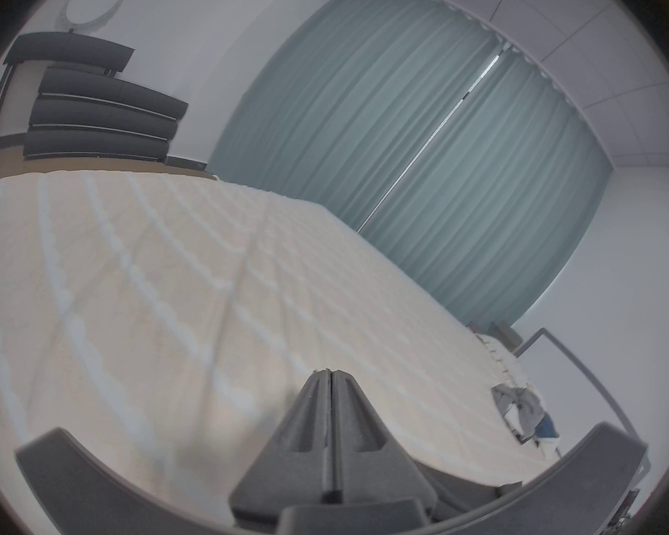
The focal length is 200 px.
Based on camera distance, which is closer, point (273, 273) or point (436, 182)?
point (273, 273)

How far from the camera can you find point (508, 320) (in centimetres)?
146.4

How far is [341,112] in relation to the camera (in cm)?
131.0

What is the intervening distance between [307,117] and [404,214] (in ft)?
3.654

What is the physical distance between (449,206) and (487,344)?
1.060 metres

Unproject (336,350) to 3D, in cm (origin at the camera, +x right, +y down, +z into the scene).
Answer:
(0.3, 11.2, 25.2)

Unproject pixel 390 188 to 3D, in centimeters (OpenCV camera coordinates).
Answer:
(42.5, -60.0, 141.0)

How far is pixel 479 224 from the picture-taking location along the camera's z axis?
1.324 metres

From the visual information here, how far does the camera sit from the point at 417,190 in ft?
4.493

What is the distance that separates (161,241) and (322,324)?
244 millimetres

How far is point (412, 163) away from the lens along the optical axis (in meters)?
1.323

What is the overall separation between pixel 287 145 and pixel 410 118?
1.002 m

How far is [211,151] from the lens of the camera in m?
1.585

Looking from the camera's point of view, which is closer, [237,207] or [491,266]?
[237,207]

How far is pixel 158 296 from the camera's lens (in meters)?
0.144

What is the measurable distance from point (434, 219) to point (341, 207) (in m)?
0.725

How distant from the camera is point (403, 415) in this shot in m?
0.217

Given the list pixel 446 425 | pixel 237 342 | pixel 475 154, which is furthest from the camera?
pixel 475 154

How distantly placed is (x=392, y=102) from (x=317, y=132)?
2.095 ft

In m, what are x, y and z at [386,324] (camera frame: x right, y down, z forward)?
(0.115, 0.126, 0.416)

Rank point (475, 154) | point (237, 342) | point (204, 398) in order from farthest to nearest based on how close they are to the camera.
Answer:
point (475, 154), point (237, 342), point (204, 398)

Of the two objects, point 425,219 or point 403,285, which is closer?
point 403,285

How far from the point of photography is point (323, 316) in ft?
0.974
